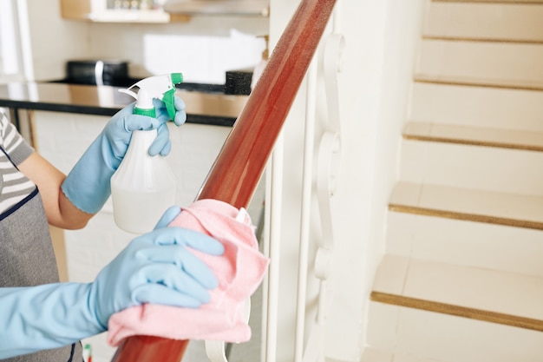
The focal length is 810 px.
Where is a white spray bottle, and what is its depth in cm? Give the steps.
Pixel: (142, 168)
Edge pixels: (135, 233), (158, 76)
Size in the image = √((158 - 135)² + (233 - 76)²) = 159 px
Physical size ≈ 23.4 cm
Depth = focal length × physical size / size in the image = 810 × 23.4 / 159 = 119.2 cm
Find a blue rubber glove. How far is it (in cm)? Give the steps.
Pixel: (114, 152)
Edge pixels: (68, 198), (178, 97)
Size in the image = √((178 - 68)² + (198 - 97)²) = 149 px
Physical size ≈ 25.1 cm
Depth = focal length × physical size / size in the image = 810 × 25.1 / 149 = 136.4 cm
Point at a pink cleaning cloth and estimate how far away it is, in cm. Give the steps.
Pixel: (224, 297)
Edge pixels: (114, 345), (251, 224)
Size in the image = √((251 - 114)² + (345 - 224)²) = 183 px
Physical size ≈ 20.7 cm
Depth = focal length × physical size / size in the image = 810 × 20.7 / 183 = 91.6 cm
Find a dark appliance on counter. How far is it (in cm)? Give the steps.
Pixel: (98, 72)
Edge pixels: (66, 70), (127, 74)
Size in the image = √((127 - 66)² + (74 - 70)²) = 61 px
Physical size ≈ 30.5 cm
Depth = focal length × physical size / size in the image = 810 × 30.5 / 61 = 405.0 cm
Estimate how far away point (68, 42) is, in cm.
411.3
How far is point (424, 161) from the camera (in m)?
2.079
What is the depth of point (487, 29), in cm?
241.5
